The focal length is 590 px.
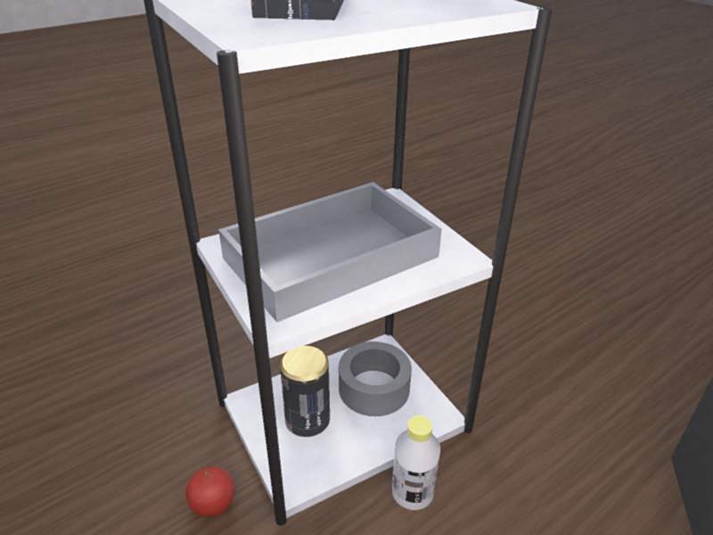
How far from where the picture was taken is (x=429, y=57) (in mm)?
2407

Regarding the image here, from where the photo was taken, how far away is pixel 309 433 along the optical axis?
82.9cm

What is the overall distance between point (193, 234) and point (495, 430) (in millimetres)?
515

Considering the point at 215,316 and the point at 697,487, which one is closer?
the point at 697,487

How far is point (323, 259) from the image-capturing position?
0.697m

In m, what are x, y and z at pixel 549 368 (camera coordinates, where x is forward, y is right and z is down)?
(0.975, 0.320, 0.168)

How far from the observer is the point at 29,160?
1592 millimetres

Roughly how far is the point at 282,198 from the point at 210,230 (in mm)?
209

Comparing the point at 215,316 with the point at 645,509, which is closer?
the point at 645,509

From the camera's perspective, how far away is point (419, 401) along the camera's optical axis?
89.4cm

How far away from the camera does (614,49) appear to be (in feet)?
8.297

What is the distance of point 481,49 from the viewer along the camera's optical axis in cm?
251.0

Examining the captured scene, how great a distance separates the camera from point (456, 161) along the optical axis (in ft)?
5.289

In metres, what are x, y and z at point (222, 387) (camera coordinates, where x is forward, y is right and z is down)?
(0.879, -0.201, 0.179)

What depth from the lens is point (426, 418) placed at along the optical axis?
2.355ft

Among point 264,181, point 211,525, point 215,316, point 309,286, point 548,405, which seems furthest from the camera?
point 264,181

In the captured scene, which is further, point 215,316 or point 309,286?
point 215,316

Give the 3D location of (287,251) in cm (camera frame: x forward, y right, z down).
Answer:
(71.1, -8.4, -2.0)

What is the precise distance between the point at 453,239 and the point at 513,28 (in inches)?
11.04

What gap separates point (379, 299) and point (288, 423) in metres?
0.293

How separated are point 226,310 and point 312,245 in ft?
1.395

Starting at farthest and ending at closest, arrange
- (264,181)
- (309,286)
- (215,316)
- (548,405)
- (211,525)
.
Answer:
(264,181) → (215,316) → (548,405) → (211,525) → (309,286)

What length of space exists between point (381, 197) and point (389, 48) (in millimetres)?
299
